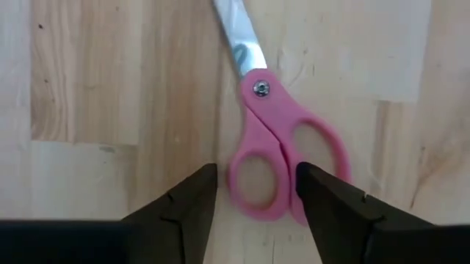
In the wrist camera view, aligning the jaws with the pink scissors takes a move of one centimetre to the right and three centimetres up.
